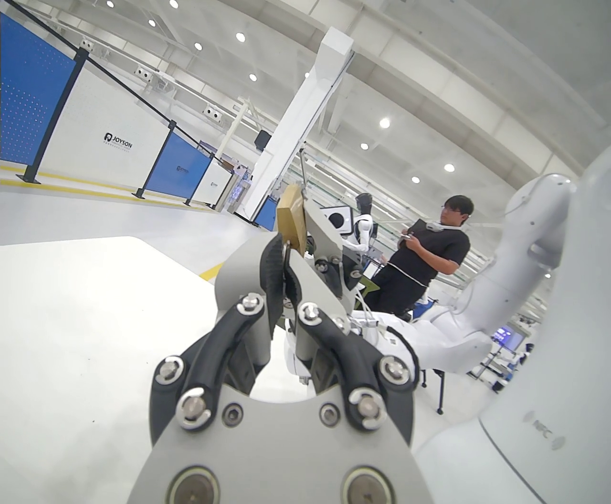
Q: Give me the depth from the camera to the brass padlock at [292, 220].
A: around 0.16 m
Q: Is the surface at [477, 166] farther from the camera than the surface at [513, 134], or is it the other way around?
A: the surface at [477, 166]
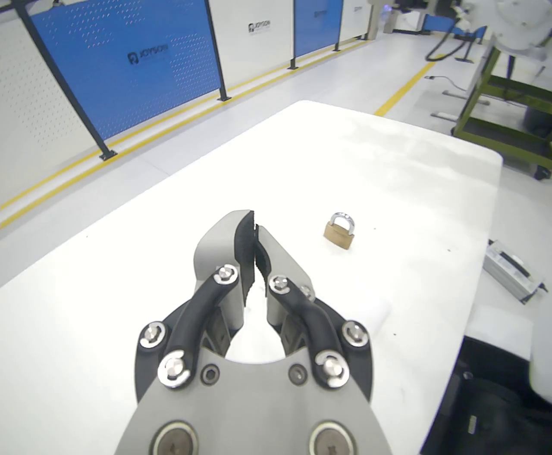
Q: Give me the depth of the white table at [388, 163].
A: around 0.46 m
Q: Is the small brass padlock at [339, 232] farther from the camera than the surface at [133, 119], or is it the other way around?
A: the surface at [133, 119]
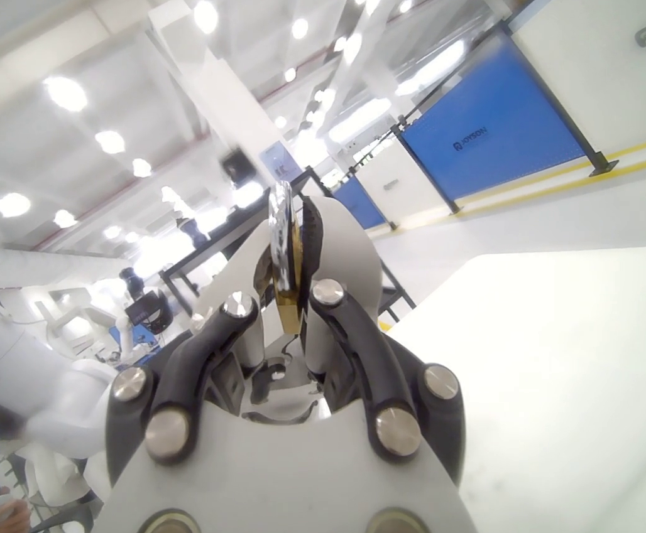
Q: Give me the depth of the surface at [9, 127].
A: around 3.01 m
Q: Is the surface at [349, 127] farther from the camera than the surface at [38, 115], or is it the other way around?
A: the surface at [349, 127]
